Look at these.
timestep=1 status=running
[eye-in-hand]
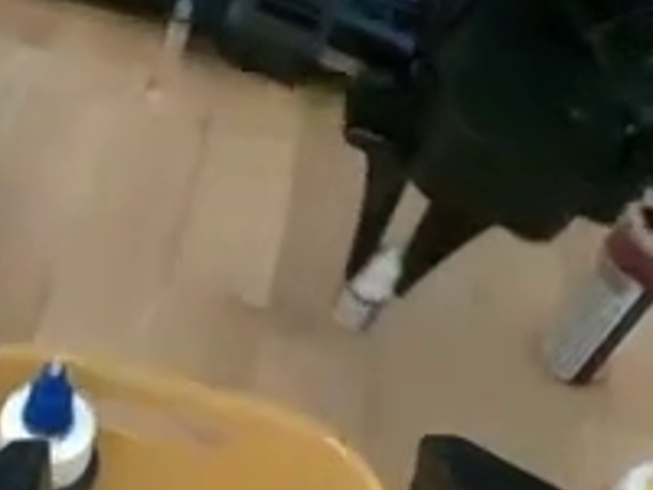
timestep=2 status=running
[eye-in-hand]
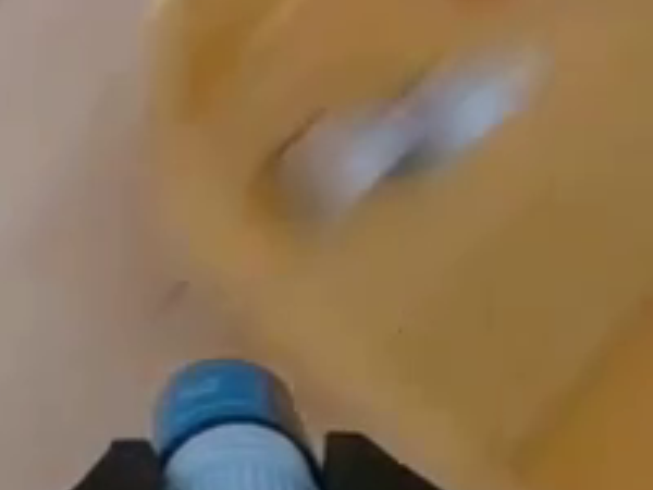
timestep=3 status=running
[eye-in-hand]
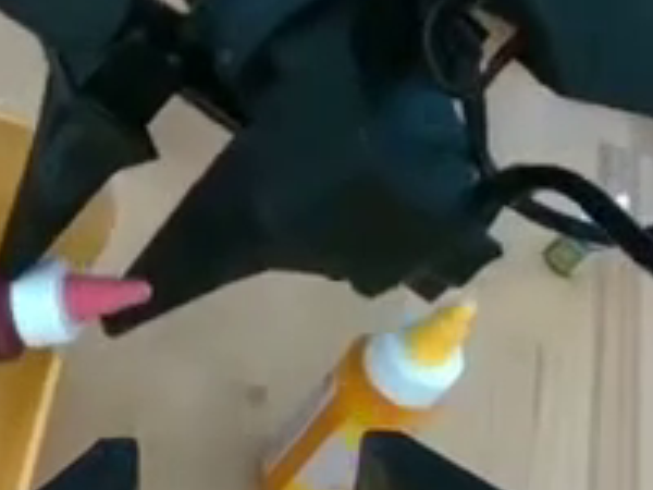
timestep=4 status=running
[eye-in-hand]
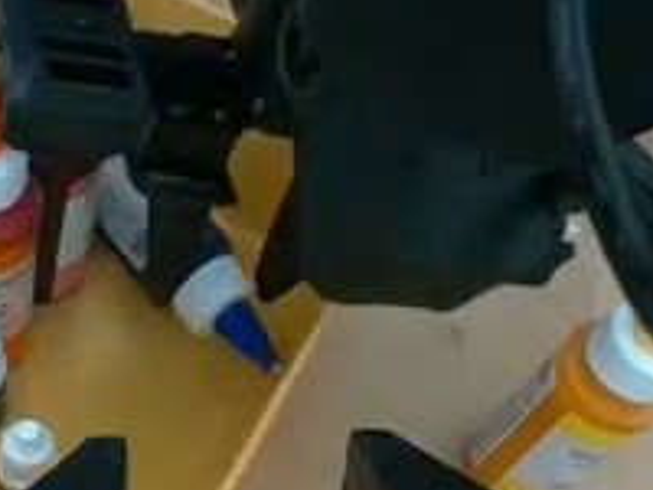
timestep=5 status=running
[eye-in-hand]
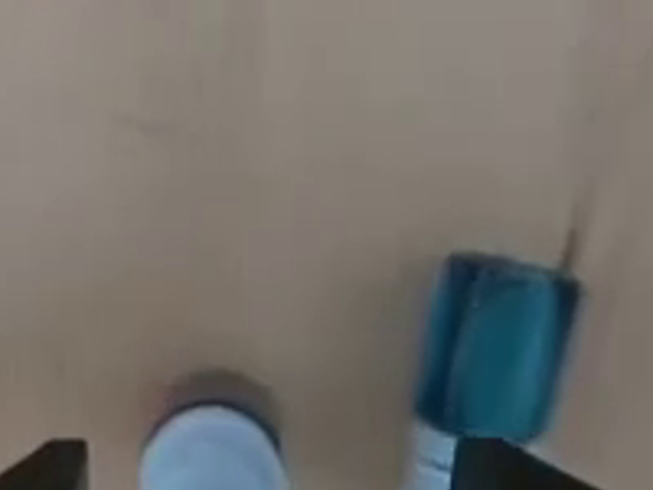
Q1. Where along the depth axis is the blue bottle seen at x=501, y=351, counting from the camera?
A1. 13.9 cm

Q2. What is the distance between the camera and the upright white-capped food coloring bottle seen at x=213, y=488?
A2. 11.6 cm

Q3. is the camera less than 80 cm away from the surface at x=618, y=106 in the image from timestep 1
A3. yes

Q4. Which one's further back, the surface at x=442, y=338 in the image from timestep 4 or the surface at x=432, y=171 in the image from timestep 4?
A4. the surface at x=442, y=338 in the image from timestep 4

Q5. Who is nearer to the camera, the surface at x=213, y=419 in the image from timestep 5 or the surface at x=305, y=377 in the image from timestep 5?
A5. the surface at x=213, y=419 in the image from timestep 5

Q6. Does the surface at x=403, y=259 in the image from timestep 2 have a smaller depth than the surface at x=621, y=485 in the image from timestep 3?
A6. yes

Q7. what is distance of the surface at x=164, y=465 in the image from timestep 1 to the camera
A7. 35.1 cm

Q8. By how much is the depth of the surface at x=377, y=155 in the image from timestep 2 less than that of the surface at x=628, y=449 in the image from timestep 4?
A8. 19.0 cm

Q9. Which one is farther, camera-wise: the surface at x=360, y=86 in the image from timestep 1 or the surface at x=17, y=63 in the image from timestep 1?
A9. the surface at x=17, y=63 in the image from timestep 1

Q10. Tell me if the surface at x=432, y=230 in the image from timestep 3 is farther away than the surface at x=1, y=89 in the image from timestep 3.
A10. no

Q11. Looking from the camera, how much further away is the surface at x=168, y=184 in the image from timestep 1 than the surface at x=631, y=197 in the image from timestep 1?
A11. 18.6 cm

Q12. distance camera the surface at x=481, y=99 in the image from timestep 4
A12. 19.2 cm

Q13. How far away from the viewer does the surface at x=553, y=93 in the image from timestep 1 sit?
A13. 32.2 cm

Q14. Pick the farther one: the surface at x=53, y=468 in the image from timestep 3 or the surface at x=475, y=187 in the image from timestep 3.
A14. the surface at x=53, y=468 in the image from timestep 3

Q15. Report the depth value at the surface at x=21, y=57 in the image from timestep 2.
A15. 23.2 cm

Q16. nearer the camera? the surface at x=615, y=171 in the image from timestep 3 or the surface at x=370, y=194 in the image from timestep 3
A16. the surface at x=370, y=194 in the image from timestep 3

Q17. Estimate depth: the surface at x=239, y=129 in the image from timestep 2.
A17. 24.3 cm

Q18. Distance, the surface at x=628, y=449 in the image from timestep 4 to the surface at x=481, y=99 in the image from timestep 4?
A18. 24.7 cm

